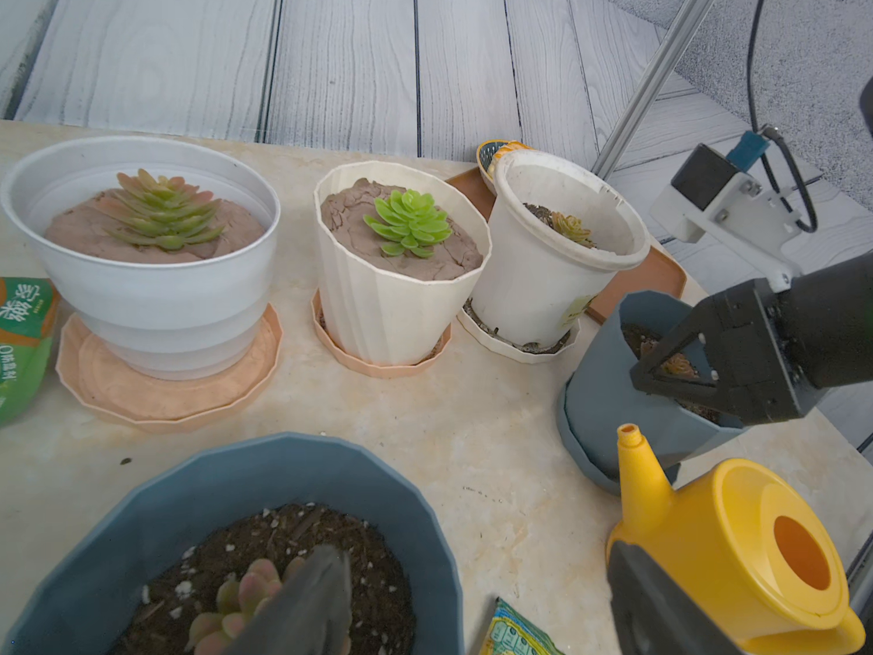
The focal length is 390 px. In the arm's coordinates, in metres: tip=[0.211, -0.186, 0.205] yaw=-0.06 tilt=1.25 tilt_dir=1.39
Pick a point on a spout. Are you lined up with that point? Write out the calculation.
Spout: pixel (646, 489)
Spot straight below the gripper: (371, 639)
Error right in the picture ~ 0.176 m
Error up in the picture ~ 0.088 m
Picture right, in the arm's axes = (cos(yaw), sin(yaw)) = (cos(-0.06), sin(-0.06)) = (0.998, -0.060)
Picture up, in the arm's axes = (-sin(yaw), cos(yaw)) = (0.060, 0.998)
Move = error right * picture right + error up * picture up = 0.176 * (0.998, -0.060) + 0.088 * (0.060, 0.998) = (0.181, 0.077) m
New position = tip + move = (0.211, -0.186) + (0.181, 0.077) = (0.392, -0.109) m
Length of the move = sqrt(0.181**2 + 0.077**2) = 0.197 m
Lined up (within 0.02 m)? 0.197 >= 0.02, so no
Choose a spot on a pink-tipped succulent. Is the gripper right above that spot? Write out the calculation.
Pink-tipped succulent: pixel (242, 596)
Spot straight below the gripper: (371, 639)
Error right in the picture ~ -0.058 m
Error up in the picture ~ 0.011 m
Picture right, in the arm's axes = (cos(yaw), sin(yaw)) = (cos(-0.06), sin(-0.06)) = (0.998, -0.060)
Picture up, in the arm's axes = (-sin(yaw), cos(yaw)) = (0.060, 0.998)
Move = error right * picture right + error up * picture up = -0.058 * (0.998, -0.060) + 0.011 * (0.060, 0.998) = (-0.057, 0.014) m
New position = tip + move = (0.211, -0.186) + (-0.057, 0.014) = (0.154, -0.172) m
Length of the move = sqrt((-0.057)**2 + 0.014**2) = 0.059 m
Lined up (within 0.02 m)? 0.059 >= 0.02, so no
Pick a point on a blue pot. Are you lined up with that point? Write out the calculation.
Blue pot: pixel (599, 399)
Spot straight below the gripper: (371, 639)
Error right in the picture ~ 0.162 m
Error up in the picture ~ 0.159 m
Picture right, in the arm's axes = (cos(yaw), sin(yaw)) = (cos(-0.06), sin(-0.06)) = (0.998, -0.060)
Picture up, in the arm's axes = (-sin(yaw), cos(yaw)) = (0.060, 0.998)
Move = error right * picture right + error up * picture up = 0.162 * (0.998, -0.060) + 0.159 * (0.060, 0.998) = (0.171, 0.149) m
New position = tip + move = (0.211, -0.186) + (0.171, 0.149) = (0.382, -0.037) m
Length of the move = sqrt(0.171**2 + 0.149**2) = 0.227 m
Lined up (within 0.02 m)? 0.227 >= 0.02, so no
